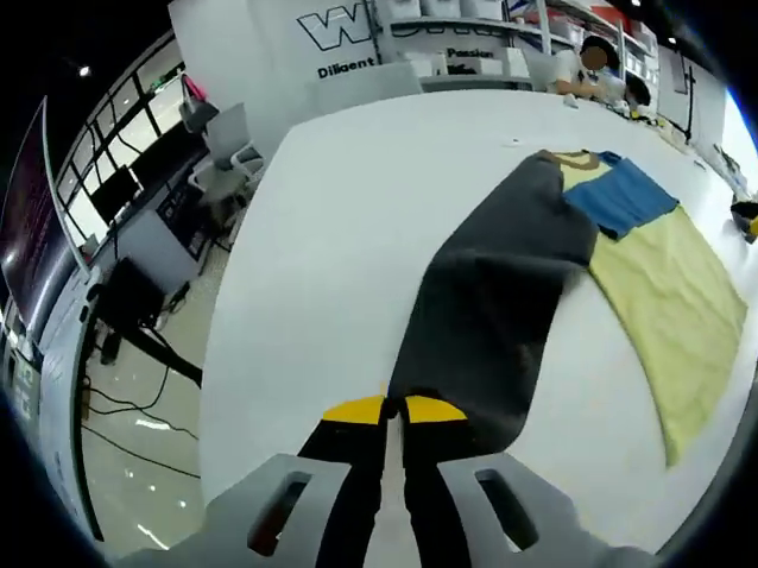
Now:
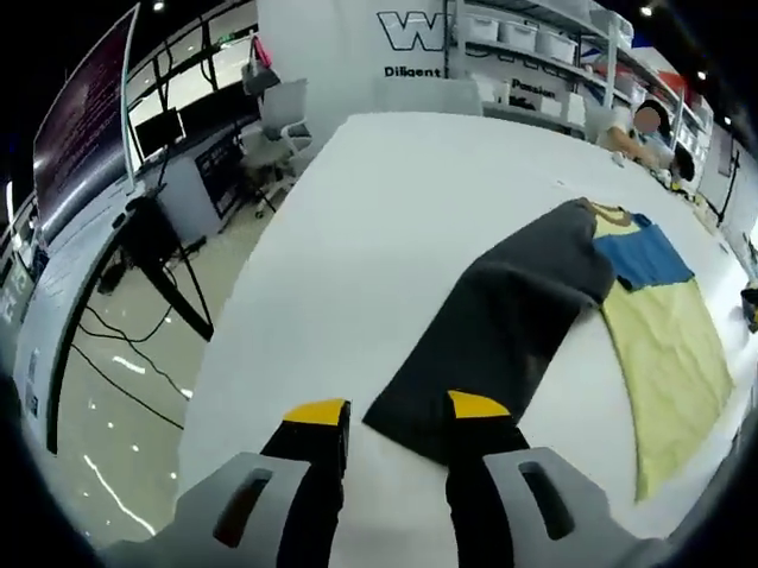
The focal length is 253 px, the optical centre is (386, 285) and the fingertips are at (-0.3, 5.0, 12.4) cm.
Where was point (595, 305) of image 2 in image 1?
[581, 268]
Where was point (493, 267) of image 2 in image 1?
[458, 258]
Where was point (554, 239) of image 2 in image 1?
[519, 206]
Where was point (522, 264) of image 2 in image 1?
[488, 245]
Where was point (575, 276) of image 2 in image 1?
[551, 242]
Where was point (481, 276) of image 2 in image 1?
[446, 270]
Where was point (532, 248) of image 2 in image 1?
[497, 224]
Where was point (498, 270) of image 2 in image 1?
[463, 259]
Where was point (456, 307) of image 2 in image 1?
[428, 309]
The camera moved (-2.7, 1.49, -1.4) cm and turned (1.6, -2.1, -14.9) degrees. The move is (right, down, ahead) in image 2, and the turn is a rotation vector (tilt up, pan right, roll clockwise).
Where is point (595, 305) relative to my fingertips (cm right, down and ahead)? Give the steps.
In image 1: (581, 268)
Lens distortion: too large to triangulate
Depth ≈ 18.2 cm
Right of the camera ≈ 20.4 cm
Down from the camera ≈ 2.0 cm
Offset = (right, down, depth) - fingertips = (20.4, 2.0, 18.2) - (-0.3, 5.0, 12.4) = (20.7, -3.0, 5.8) cm
Would the fingertips close on that exact spot? no
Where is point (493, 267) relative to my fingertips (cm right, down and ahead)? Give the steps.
In image 1: (458, 258)
Lens distortion: too large to triangulate
Depth ≈ 20.7 cm
Right of the camera ≈ 9.4 cm
Down from the camera ≈ -1.5 cm
Offset = (right, down, depth) - fingertips = (9.4, -1.5, 20.7) - (-0.3, 5.0, 12.4) = (9.7, -6.5, 8.3) cm
Would the fingertips close on that exact spot? no
